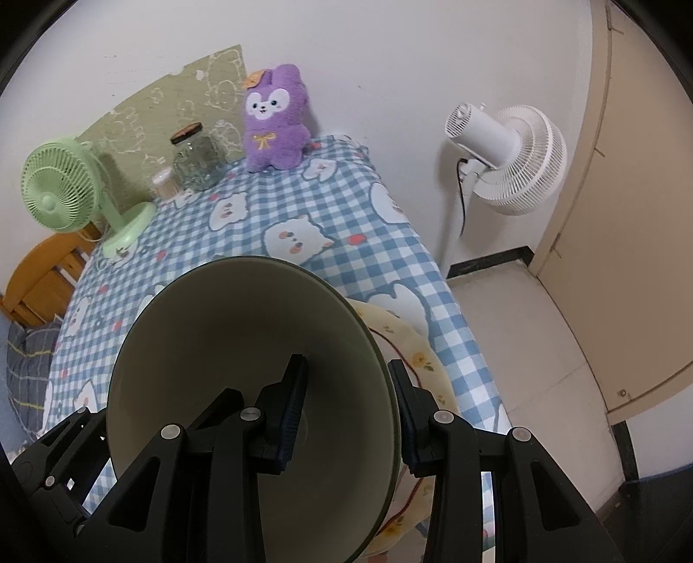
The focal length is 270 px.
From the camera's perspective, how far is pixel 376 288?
276 millimetres

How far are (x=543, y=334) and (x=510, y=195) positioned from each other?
81.0 centimetres

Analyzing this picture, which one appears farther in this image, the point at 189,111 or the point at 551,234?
the point at 551,234

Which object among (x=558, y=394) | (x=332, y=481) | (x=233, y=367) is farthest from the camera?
(x=558, y=394)

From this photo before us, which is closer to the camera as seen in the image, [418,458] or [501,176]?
[418,458]

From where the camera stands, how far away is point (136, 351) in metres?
0.097

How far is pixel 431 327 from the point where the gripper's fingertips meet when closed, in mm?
138

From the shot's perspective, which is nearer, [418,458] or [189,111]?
[418,458]

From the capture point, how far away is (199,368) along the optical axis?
119mm

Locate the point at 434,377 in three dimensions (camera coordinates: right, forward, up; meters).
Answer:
(0.063, 0.173, -0.055)

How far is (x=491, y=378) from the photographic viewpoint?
20.4 centimetres

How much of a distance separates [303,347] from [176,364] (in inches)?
2.68

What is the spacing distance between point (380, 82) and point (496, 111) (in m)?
0.360

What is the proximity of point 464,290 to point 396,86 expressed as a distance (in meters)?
0.901

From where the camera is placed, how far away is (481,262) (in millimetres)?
1117

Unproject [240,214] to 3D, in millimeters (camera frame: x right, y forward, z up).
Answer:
(-168, 393, 135)

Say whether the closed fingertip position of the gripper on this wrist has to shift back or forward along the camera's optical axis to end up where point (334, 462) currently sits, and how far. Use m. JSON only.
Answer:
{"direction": "back", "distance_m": 0.033}

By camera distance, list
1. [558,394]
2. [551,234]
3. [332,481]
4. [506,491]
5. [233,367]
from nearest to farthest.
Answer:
[506,491], [332,481], [233,367], [558,394], [551,234]

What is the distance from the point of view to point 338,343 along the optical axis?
0.302 feet

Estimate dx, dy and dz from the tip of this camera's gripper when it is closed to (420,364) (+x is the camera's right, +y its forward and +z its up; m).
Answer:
(0.053, 0.050, -0.010)

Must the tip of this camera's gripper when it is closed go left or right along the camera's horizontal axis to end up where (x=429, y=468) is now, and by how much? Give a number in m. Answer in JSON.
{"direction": "right", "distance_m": 0.024}

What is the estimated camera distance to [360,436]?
85mm

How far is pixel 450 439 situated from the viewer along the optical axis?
0.208 ft

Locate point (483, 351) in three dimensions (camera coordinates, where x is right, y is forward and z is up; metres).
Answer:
(0.561, 0.958, -0.215)

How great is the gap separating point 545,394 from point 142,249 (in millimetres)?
1349

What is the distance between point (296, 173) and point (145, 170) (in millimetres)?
404

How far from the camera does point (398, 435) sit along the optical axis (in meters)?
0.063
